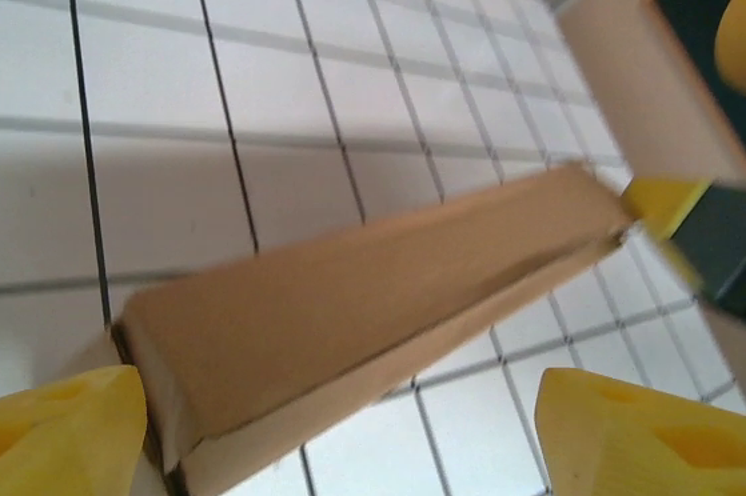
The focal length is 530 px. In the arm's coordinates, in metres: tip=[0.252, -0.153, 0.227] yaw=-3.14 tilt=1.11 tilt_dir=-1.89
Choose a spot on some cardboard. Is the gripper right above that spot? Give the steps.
Cardboard: at (256, 351)
Spot straight below the gripper: (243, 424)
Error right in the picture: about 0.004 m
Error up in the picture: about 0.018 m
Picture right, in the arm's axes = (cos(yaw), sin(yaw)) = (cos(-3.14), sin(-3.14)) = (-1.000, -0.002)
Picture up, in the arm's axes = (-sin(yaw), cos(yaw)) = (0.002, -1.000)
Move = error right * picture right + error up * picture up = 0.004 * (-1.000, -0.002) + 0.018 * (0.002, -1.000) = (-0.004, -0.018) m
Goal = tip + move = (0.252, -0.153) + (-0.004, -0.018) = (0.248, -0.171) m
Length of the move = sqrt((-0.004)^2 + (-0.018)^2) = 0.018 m
Lined up (within 0.02 m)? 0.018 < 0.02, so yes
